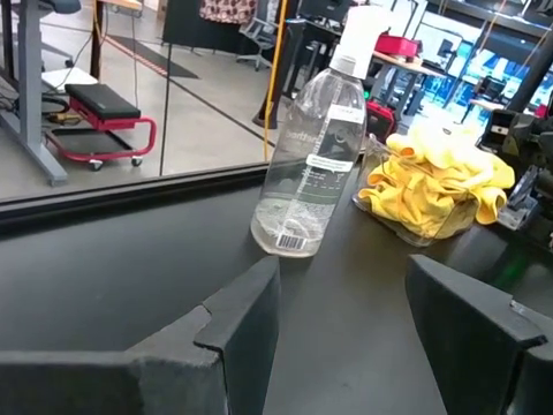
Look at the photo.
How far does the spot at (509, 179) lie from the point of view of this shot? 528 mm
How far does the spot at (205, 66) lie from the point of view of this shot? 5000 mm
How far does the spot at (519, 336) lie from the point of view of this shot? 57 mm
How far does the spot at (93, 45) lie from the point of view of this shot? 2673 mm
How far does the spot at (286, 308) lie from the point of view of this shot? 347 mm
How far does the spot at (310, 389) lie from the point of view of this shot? 278 mm
